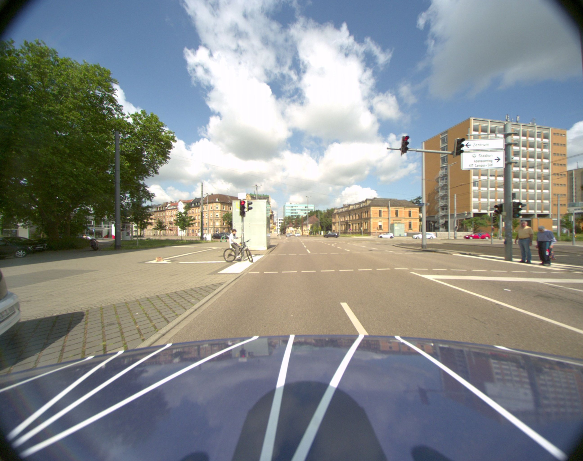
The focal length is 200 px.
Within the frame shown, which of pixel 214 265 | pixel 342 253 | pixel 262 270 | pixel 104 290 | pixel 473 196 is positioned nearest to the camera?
pixel 104 290

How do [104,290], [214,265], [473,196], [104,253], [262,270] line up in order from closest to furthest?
[104,290] → [262,270] → [214,265] → [104,253] → [473,196]

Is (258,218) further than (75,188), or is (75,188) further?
(75,188)

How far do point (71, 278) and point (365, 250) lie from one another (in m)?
17.4

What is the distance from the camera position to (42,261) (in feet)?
38.8

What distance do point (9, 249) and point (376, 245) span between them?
3092 centimetres

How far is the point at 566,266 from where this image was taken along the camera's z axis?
394 inches

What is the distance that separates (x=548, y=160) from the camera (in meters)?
73.0

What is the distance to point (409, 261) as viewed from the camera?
10.5 meters

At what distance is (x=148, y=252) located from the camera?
16558 millimetres

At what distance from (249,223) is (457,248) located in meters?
19.7

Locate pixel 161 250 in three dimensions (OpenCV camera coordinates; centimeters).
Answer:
(-1140, 155, 1778)

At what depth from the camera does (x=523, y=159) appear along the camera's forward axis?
70964 mm

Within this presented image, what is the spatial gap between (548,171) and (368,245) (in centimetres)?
9877

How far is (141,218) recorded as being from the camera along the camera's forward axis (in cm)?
2089

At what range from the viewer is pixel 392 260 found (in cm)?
1079

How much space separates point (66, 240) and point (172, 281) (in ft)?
80.7

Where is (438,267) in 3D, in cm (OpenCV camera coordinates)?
(619, 150, 872)

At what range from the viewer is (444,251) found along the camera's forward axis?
16.0 m

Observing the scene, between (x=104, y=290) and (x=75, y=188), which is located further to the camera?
(x=75, y=188)

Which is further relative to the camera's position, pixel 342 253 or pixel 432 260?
pixel 342 253

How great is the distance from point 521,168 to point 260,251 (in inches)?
3959

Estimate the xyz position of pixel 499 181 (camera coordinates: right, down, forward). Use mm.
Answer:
(69330, -17244, 68567)
